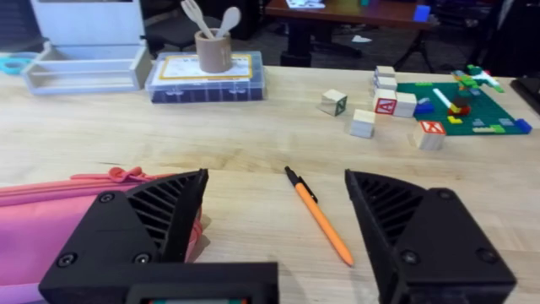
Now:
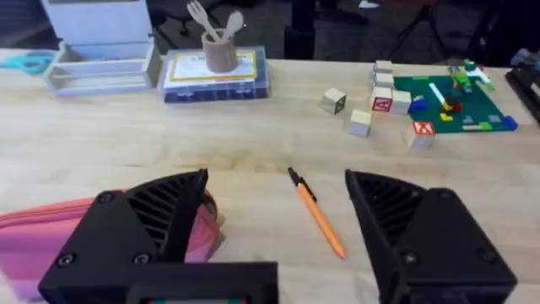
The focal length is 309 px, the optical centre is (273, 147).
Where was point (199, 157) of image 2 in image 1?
[186, 156]
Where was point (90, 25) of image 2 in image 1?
[79, 25]
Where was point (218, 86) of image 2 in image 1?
[210, 85]
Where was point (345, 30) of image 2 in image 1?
[340, 62]
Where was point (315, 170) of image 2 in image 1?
[315, 170]
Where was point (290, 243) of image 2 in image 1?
[287, 248]
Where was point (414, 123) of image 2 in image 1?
[422, 122]
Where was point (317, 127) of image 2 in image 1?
[316, 128]
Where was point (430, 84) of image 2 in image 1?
[435, 90]
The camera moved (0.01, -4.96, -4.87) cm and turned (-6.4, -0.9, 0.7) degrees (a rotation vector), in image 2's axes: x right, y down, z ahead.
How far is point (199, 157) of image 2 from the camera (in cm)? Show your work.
In image 1: (186, 156)
Lens distortion: small
With the camera's turn undone = (186, 156) rotated by (6.4, 0.9, -0.7) degrees = (191, 122)
Shift in y = 122 − 157 = -35 px
Pixels from centre = 122 − 147 = -25 px
Depth = (focal length × move down − pixels from centre × move ahead) ÷ shift = (309 × (-4.96) − (-25) × (-4.87)) ÷ (-35) = (-1532.64 − 121.75) ÷ (-35) = -1654.39 ÷ (-35) = 47.3 cm
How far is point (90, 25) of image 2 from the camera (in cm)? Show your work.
In image 1: (79, 25)
Lens distortion: small
With the camera's turn undone = (79, 25) rotated by (6.4, 0.9, -0.7) degrees = (74, -13)
Shift in y = -13 − 25 = -38 px
Pixels from centre = -13 − 147 = -160 px
Depth = (focal length × move down − pixels from centre × move ahead) ÷ shift = (309 × (-4.96) − (-160) × (-4.87)) ÷ (-38) = (-1532.64 − 779.2) ÷ (-38) = -2311.84 ÷ (-38) = 60.8 cm
